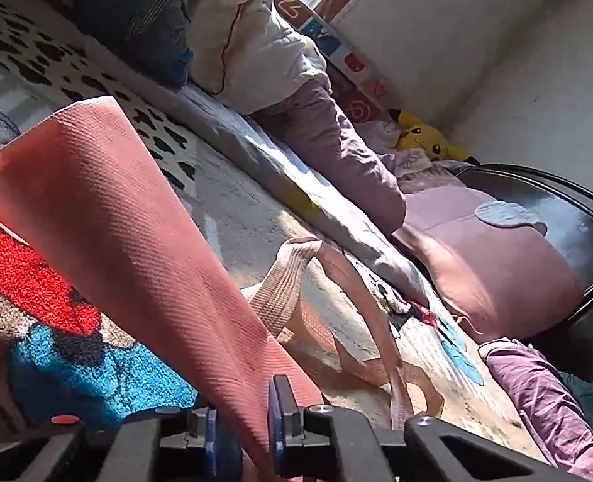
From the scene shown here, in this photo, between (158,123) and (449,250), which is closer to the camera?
(158,123)

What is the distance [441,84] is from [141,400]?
83.60 inches

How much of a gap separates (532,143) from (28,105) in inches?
69.77

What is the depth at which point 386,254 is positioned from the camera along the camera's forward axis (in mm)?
668

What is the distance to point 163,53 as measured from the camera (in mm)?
556

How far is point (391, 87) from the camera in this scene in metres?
1.952

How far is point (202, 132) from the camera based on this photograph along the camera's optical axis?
52.8cm

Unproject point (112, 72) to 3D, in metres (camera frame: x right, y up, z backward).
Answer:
(-0.199, 0.191, -0.471)

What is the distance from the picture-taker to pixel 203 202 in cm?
36.6

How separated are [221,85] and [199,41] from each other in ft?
0.321

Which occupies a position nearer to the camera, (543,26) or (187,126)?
(187,126)

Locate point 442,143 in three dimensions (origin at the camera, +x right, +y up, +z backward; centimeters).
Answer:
(61.3, 41.1, -187.9)

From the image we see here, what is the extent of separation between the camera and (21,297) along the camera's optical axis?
0.146 m

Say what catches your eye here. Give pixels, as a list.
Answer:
- fabric [126, 245]

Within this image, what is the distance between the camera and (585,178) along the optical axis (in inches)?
54.05

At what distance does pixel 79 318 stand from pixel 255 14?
2.939 feet

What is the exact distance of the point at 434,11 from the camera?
1.831 metres
